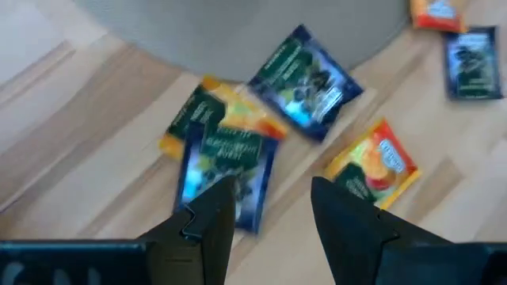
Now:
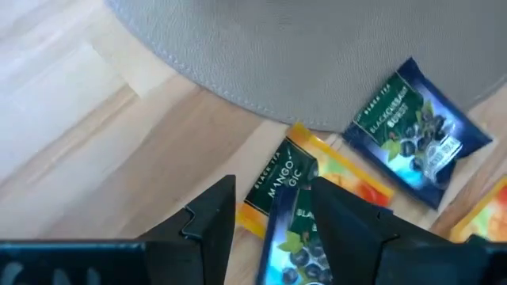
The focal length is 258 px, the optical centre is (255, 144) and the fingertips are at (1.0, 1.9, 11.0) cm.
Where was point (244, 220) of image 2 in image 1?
[165, 148]
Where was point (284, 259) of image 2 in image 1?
[197, 175]
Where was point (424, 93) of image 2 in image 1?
[313, 53]
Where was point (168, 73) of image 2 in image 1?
[102, 31]
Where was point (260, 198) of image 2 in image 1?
[178, 132]
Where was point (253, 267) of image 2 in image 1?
[174, 183]
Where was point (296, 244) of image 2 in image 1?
[206, 165]
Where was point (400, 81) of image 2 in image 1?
[294, 43]
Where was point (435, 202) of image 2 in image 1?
[321, 138]
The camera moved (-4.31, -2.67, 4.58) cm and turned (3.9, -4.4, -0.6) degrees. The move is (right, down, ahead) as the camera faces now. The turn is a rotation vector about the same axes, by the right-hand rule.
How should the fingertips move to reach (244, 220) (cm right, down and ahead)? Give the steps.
In image 1: (165, 148)
Lens distortion: small
Without the rotation = (165, 148) rotated by (-3.9, 4.4, 0.6) degrees = (186, 164)
Disparity in x = 186 - 244 = -58 px
Pixels from centre = 186 - 255 = -69 px
Depth = (focal length × move right - pixels from centre × move ahead) / disparity = (258 × (-4.31) - (-69) × 4.58) / (-58) = (-1111.98 - (-316.02)) / (-58) = -795.96 / (-58) = 13.7 cm
Right of the camera = (x - centre x) × depth / focal length = (244 - 255) × 13.7 / 258 = -0.6 cm
Down from the camera = (y - centre y) × depth / focal length = (220 - 144) × 13.7 / 258 = 4.0 cm
Offset = (right, down, depth) - fingertips = (-0.6, 4.0, 13.7) - (1.0, 1.9, 11.0) = (-1.6, 2.1, 2.7) cm
Between the fingers? no
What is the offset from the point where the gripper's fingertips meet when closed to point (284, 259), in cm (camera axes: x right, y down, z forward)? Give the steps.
In image 1: (197, 175)
Lens distortion: small
Without the rotation = (197, 175) rotated by (-3.9, 4.4, 0.6) degrees = (217, 192)
Disparity in x = 217 - 284 = -67 px
Pixels from centre = 217 - 255 = -38 px
Depth = (focal length × move right - pixels from centre × move ahead) / disparity = (258 × (-4.31) - (-38) × 4.58) / (-67) = (-1111.98 - (-174.04)) / (-67) = -937.94 / (-67) = 14.0 cm
Right of the camera = (x - centre x) × depth / focal length = (284 - 255) × 14.0 / 258 = 1.6 cm
Down from the camera = (y - centre y) × depth / focal length = (259 - 144) × 14.0 / 258 = 6.2 cm
Offset = (right, down, depth) - fingertips = (1.6, 6.2, 14.0) - (1.0, 1.9, 11.0) = (0.6, 4.3, 3.0) cm
Between the fingers? no
